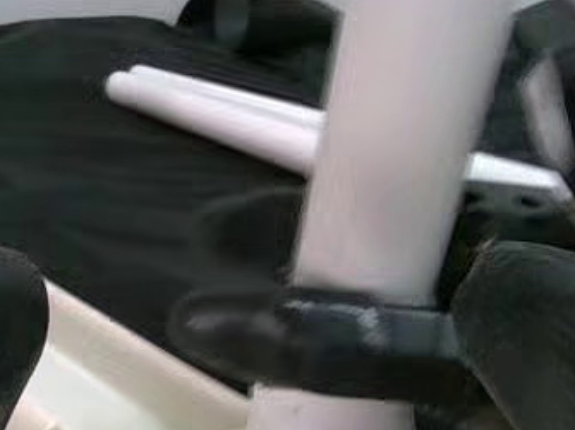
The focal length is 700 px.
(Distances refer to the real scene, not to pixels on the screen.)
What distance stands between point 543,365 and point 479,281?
1.8 centimetres

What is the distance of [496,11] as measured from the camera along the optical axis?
15.7cm

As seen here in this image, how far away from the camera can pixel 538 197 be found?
0.197m

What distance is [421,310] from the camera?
172mm

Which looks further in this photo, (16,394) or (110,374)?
(110,374)

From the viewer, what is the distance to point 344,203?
175mm

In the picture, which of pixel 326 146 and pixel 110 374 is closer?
pixel 326 146

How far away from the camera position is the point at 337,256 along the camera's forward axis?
0.179 m

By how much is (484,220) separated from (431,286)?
23 millimetres

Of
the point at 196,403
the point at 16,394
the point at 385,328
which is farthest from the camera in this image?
the point at 196,403

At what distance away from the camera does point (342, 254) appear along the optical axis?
179 mm

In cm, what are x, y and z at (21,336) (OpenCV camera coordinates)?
(-3.4, 1.6, 8.5)

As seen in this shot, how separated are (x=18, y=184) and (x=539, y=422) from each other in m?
0.417

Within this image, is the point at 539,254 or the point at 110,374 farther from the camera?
the point at 110,374

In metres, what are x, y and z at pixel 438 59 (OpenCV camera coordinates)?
(0.033, -0.034, 0.159)

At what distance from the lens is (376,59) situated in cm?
16.2

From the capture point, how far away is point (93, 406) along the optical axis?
0.874 feet

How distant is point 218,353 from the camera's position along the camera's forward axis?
17.1cm

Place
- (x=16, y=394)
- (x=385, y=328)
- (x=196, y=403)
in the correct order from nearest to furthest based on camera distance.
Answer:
(x=16, y=394) → (x=385, y=328) → (x=196, y=403)

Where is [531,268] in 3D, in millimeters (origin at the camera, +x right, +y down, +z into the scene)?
(30, 7, 90)

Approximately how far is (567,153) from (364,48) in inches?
2.03

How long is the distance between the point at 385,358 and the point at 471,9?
0.261 ft

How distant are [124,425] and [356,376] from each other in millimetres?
130
